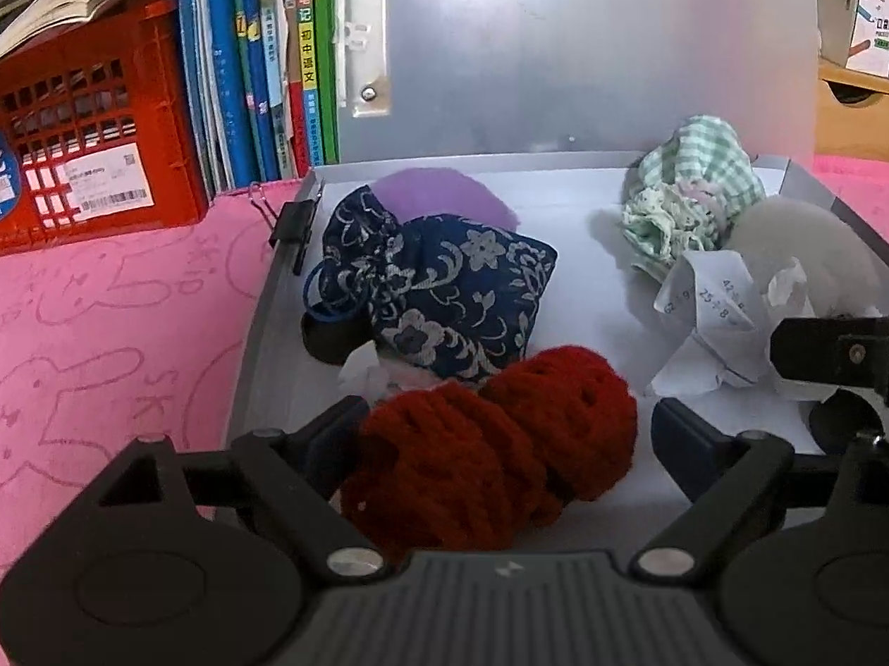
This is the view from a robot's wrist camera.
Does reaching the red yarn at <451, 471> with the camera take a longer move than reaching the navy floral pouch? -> no
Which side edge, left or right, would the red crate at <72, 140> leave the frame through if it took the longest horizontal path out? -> right
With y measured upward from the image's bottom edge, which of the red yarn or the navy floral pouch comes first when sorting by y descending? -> the navy floral pouch
